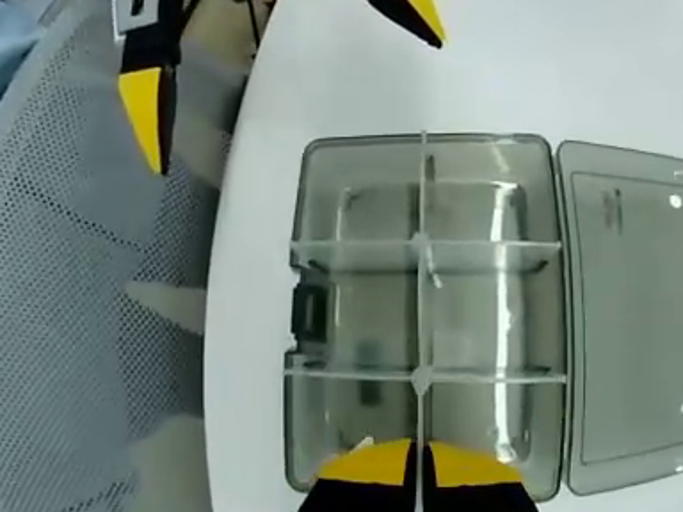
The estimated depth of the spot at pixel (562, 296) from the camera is 13.6 centimeters.
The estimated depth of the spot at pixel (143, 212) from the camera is 23.9 centimeters.
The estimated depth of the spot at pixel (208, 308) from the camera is 22.6 centimeters.
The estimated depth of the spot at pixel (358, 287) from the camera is 19.9 centimeters.
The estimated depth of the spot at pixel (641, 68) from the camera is 18.3 centimeters.
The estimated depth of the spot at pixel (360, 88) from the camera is 23.5 centimeters.
